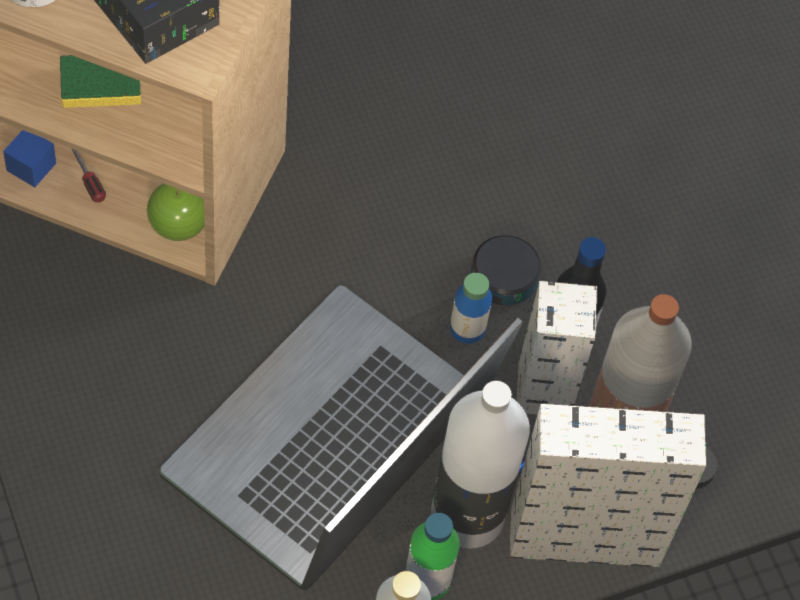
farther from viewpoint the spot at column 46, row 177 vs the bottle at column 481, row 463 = the spot at column 46, row 177
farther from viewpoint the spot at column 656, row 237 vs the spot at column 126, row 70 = the spot at column 656, row 237
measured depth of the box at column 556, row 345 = 7.9 feet
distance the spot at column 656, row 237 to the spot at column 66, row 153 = 2.5 feet
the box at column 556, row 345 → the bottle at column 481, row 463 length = 0.7 feet
